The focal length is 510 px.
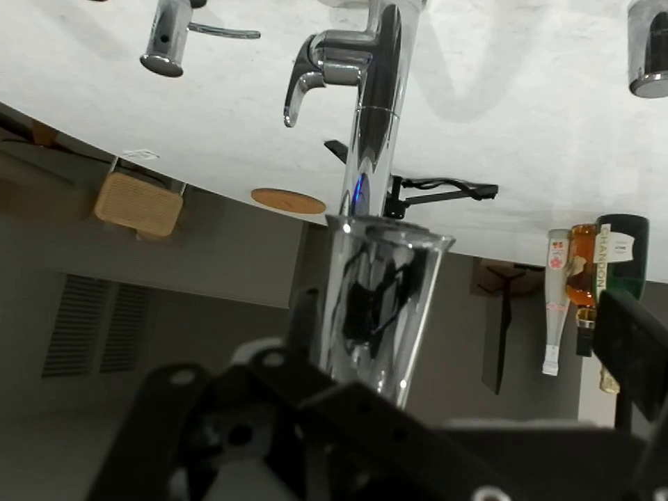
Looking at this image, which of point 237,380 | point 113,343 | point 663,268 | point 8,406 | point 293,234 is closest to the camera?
point 237,380

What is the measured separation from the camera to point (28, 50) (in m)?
0.670

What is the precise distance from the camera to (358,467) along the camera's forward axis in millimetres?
84

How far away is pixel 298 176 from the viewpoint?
101.0cm

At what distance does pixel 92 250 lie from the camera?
4.889 m

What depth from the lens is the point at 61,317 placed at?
5.705 meters

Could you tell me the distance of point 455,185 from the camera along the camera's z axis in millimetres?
862

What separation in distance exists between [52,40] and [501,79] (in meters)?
0.526

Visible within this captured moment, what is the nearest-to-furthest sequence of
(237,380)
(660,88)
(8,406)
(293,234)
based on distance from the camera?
(237,380) < (660,88) < (293,234) < (8,406)

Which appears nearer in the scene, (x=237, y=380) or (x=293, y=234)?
(x=237, y=380)

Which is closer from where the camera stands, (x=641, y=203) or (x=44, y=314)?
(x=641, y=203)

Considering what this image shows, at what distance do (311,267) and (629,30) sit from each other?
4.442 meters

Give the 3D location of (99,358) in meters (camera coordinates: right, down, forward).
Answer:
(-2.827, 1.309, 6.325)

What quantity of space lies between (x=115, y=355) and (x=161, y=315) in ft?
2.486

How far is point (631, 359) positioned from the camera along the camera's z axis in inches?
5.25

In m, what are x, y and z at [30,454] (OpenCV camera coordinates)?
(-2.638, 1.785, 4.602)

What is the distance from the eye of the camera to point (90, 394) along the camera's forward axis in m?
6.235

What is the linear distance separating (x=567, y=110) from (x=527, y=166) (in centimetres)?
18.5

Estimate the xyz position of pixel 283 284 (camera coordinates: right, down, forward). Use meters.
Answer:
(-0.458, 0.316, 4.705)

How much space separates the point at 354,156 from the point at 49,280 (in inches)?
231.22

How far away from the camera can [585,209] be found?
0.890 m

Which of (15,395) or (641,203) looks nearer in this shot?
(641,203)

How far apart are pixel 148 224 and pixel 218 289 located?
1956 millimetres
